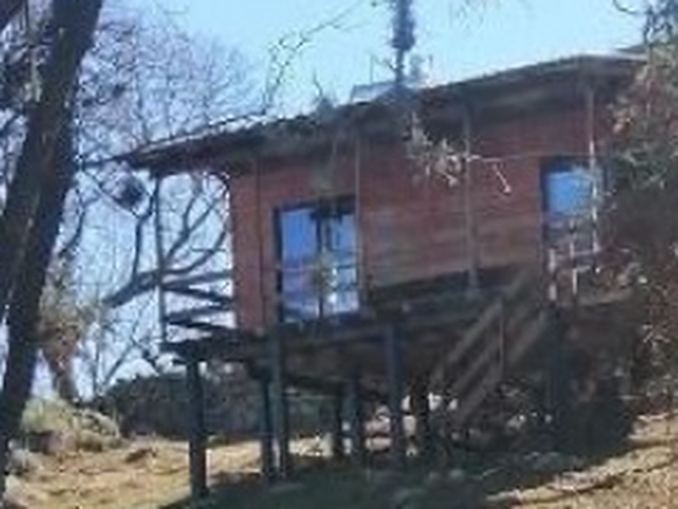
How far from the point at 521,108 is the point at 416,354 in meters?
3.79

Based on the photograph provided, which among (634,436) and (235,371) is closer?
(634,436)

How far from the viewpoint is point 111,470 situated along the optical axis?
130ft

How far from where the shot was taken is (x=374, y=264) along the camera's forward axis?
32.1 m

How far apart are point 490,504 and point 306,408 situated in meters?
17.1

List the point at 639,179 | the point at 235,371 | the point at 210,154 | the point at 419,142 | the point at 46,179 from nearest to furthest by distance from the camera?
the point at 46,179 < the point at 419,142 < the point at 639,179 < the point at 210,154 < the point at 235,371

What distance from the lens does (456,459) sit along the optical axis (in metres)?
30.4

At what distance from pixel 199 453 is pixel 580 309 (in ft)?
23.0

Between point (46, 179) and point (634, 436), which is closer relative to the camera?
point (46, 179)

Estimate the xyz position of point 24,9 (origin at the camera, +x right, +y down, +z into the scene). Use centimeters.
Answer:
(-110, -86, 814)

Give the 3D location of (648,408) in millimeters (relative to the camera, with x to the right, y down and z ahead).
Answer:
(4139, 2065, 30214)

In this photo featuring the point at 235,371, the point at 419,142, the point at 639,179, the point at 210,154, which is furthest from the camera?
the point at 235,371

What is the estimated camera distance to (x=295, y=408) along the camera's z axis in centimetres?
4268

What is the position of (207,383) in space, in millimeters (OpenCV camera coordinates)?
(-2602, 2561, 45579)

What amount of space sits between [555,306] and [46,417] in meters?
16.0

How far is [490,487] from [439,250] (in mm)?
5377

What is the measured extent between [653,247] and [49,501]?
17.8m

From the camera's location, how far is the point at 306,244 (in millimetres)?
34071

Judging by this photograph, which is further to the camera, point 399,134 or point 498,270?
point 498,270

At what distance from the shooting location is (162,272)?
35557mm

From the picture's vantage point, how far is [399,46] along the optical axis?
28.3 ft

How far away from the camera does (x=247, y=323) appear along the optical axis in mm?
33847

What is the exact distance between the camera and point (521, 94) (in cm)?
3015
